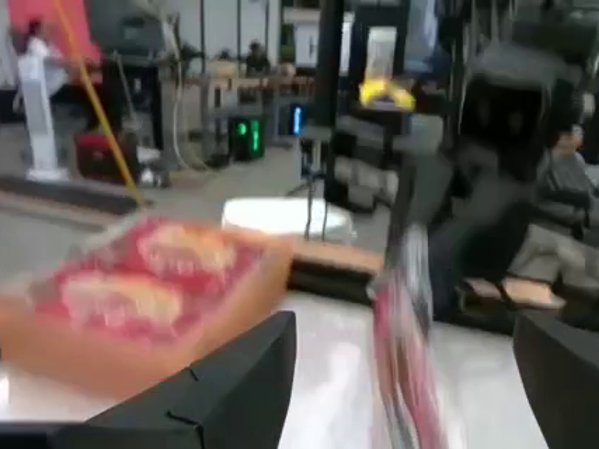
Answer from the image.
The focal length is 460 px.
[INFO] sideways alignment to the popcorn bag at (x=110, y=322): 0.214 meters left
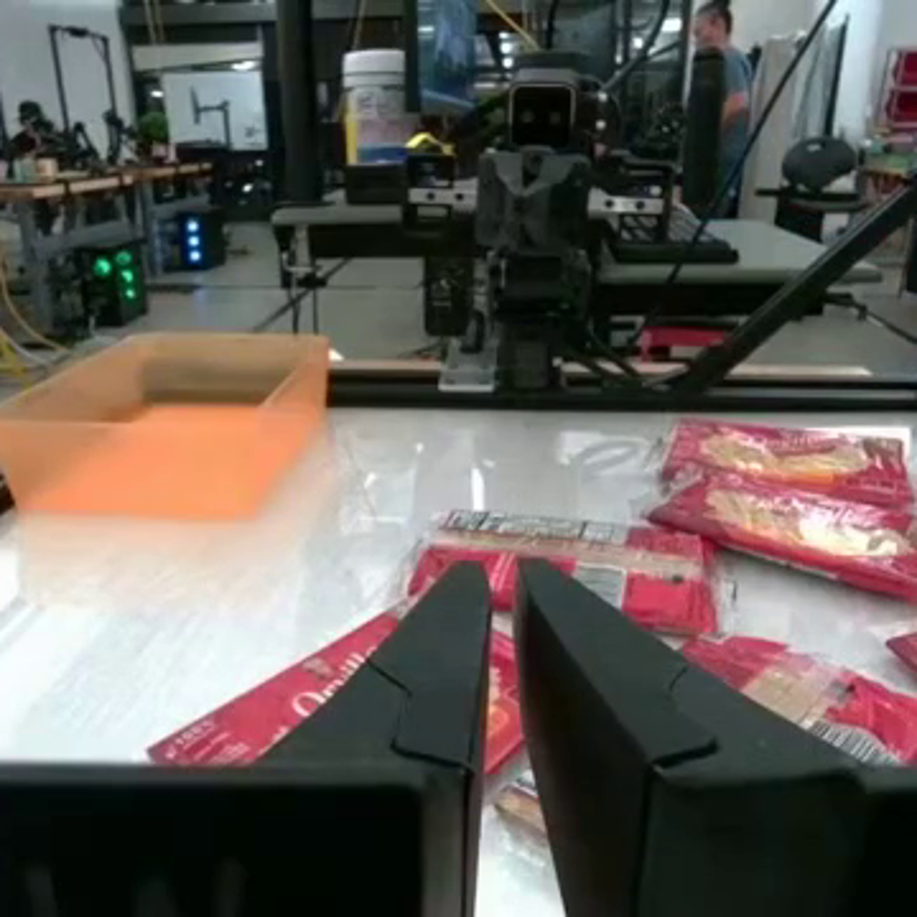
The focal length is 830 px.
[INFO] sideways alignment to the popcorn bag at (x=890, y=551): 0.248 meters right
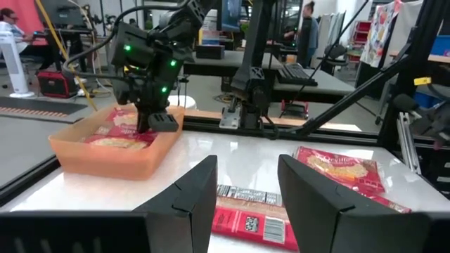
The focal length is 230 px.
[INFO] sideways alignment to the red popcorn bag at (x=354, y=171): 0.239 meters right
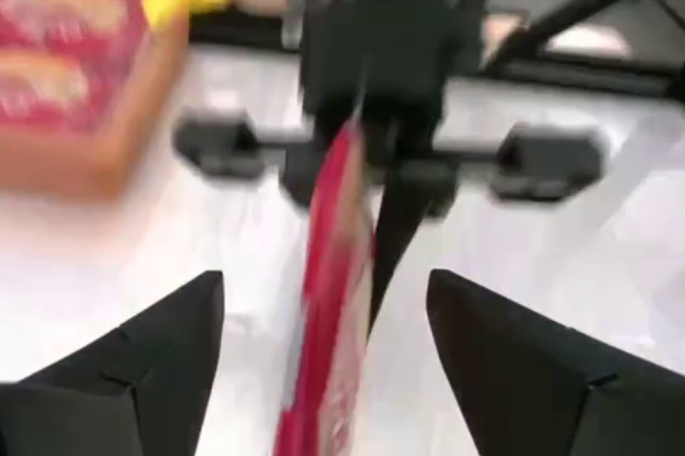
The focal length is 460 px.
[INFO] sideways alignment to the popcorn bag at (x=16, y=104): 0.196 meters left
